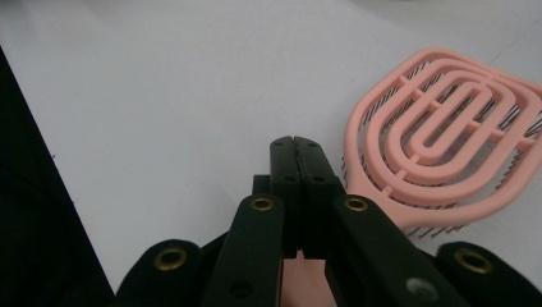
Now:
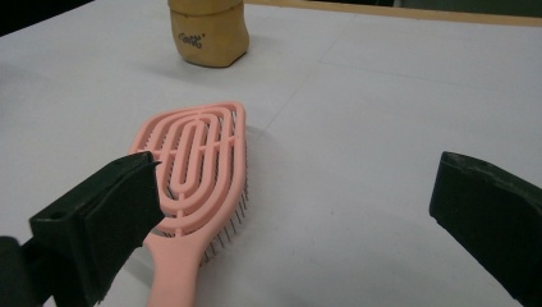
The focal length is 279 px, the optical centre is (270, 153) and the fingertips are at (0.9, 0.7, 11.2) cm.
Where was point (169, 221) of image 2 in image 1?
[383, 169]
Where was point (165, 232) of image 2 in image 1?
[372, 177]
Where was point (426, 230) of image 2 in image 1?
out of view
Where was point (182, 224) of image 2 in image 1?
[396, 186]
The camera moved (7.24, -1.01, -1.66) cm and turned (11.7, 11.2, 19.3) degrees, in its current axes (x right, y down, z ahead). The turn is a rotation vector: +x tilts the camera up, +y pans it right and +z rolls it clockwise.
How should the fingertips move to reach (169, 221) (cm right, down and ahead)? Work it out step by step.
Match in image 1: (383, 169)
Lens distortion: small
With the camera's turn undone = (383, 169) rotated by (-11.7, -11.2, -19.3) degrees = (334, 196)
Parallax in x = 334 − 169 = 165 px
Pixels from centre = 334 − 270 = 64 px
Depth = (focal length × move right − pixels from centre × move ahead) ÷ parallax = (279 × 7.24 − 64 × (-1.66)) ÷ 165 = (2019.96 − (-106.24)) ÷ 165 = 2126.2 ÷ 165 = 12.9 cm
Right of the camera = (x − centre x) × depth ÷ focal length = (169 − 270) × 12.9 ÷ 279 = -4.7 cm
Down from the camera = (y − centre y) × depth ÷ focal length = (221 − 153) × 12.9 ÷ 279 = 3.1 cm
Offset = (right, down, depth) − fingertips = (-4.7, 3.1, 12.9) − (0.9, 0.7, 11.2) = (-5.6, 2.4, 1.7) cm
Is that point where the fingertips would close? no
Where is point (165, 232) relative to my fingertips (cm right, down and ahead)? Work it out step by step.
Match in image 1: (372, 177)
Lens distortion: small
With the camera's turn undone = (372, 177) rotated by (-11.7, -11.2, -19.3) degrees = (328, 207)
Parallax in x = 328 − 165 = 163 px
Pixels from centre = 328 − 270 = 58 px
Depth = (focal length × move right − pixels from centre × move ahead) ÷ parallax = (279 × 7.24 − 58 × (-1.66)) ÷ 163 = (2019.96 − (-96.28)) ÷ 163 = 2116.24 ÷ 163 = 13.0 cm
Right of the camera = (x − centre x) × depth ÷ focal length = (165 − 270) × 13.0 ÷ 279 = -4.9 cm
Down from the camera = (y − centre y) × depth ÷ focal length = (232 − 153) × 13.0 ÷ 279 = 3.7 cm
Offset = (right, down, depth) − fingertips = (-4.9, 3.7, 13.0) − (0.9, 0.7, 11.2) = (-5.8, 3.0, 1.8) cm
Is that point where the fingertips would close? no
